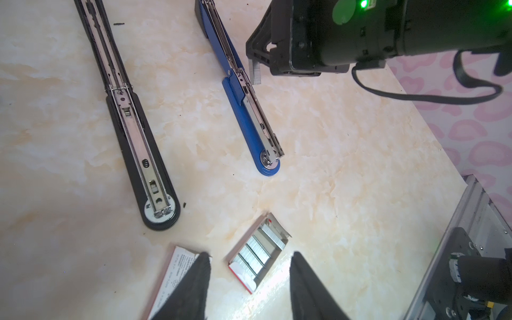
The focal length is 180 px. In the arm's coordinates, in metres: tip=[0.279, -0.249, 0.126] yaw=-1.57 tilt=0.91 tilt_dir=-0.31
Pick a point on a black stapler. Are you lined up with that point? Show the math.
Black stapler: at (132, 139)
Where the gripper would land if lowered vertically: (207, 250)
Offset right in the image ≈ -0.086 m
Offset up in the image ≈ 0.098 m
Image right, in the arm's axes = (cos(yaw), sin(yaw)) = (cos(-1.57), sin(-1.57)) = (0.001, -1.000)
Image up, in the arm's axes = (-sin(yaw), cos(yaw)) = (1.000, 0.001)
Move = offset right × image right + offset up × image up = -0.086 × (0.001, -1.000) + 0.098 × (1.000, 0.001) = (0.098, 0.086) m
Target = tip + move = (0.279, -0.249) + (0.098, 0.086) = (0.377, -0.163) m
Length of the move = √(0.098² + 0.086²) = 0.130 m
Lined up (within 0.02 m)? 0.130 ≥ 0.02, so no
